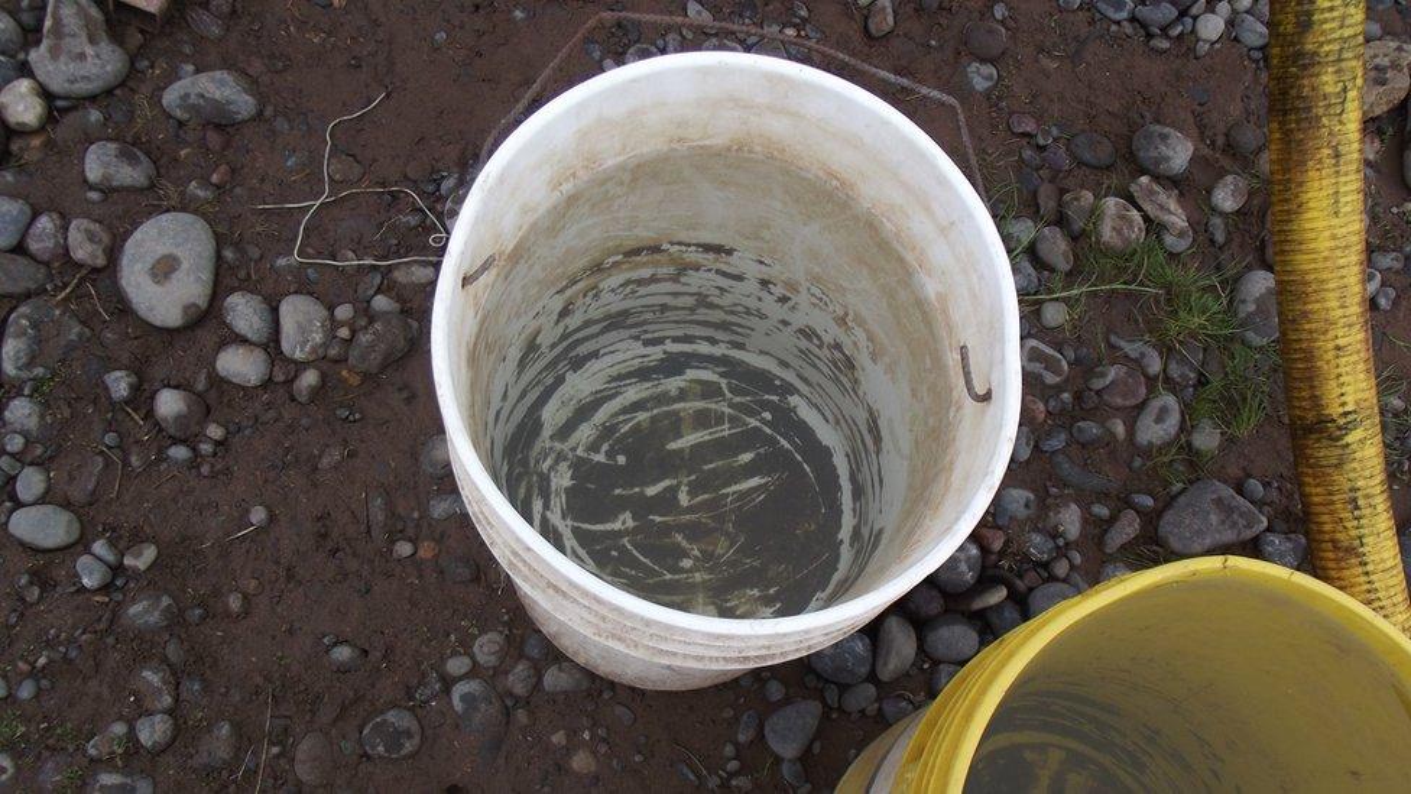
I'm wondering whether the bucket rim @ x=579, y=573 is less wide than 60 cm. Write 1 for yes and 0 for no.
1

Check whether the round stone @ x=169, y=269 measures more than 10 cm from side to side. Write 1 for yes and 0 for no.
0

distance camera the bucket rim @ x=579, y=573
50.7 cm

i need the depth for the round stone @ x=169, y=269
82.0 cm

